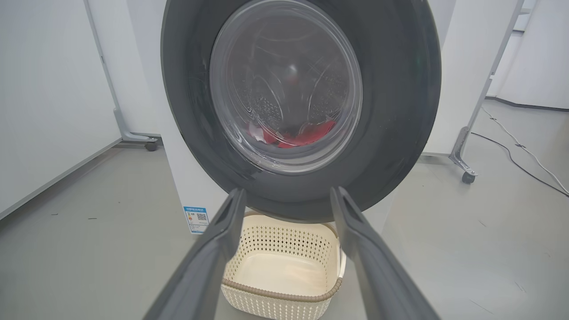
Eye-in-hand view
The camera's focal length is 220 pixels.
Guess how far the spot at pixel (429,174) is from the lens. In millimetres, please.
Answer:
977mm
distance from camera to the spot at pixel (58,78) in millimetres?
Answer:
685mm
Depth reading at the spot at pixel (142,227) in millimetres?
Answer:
592mm
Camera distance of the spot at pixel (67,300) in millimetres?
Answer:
410mm
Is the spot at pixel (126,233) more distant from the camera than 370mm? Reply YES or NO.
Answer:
YES
